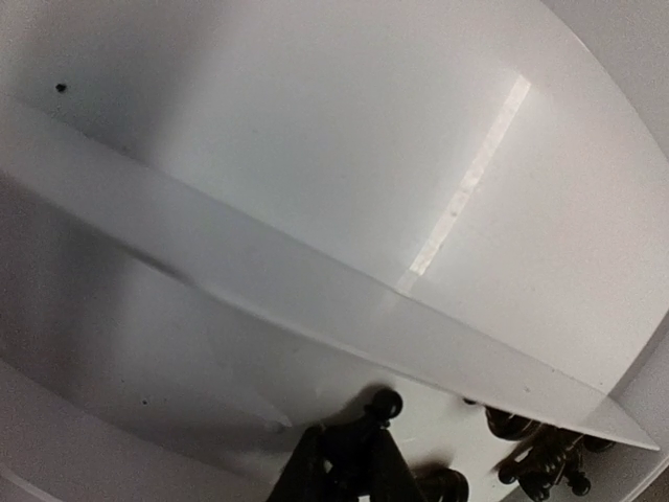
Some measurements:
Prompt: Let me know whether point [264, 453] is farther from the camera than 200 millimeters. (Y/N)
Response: N.

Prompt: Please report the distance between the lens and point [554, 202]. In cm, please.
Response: 7.5

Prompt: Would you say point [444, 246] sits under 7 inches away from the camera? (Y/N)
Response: Y.

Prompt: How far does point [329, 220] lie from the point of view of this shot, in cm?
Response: 7.0

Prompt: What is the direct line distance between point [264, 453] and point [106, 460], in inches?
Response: 2.4

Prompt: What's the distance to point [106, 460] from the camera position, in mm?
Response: 90

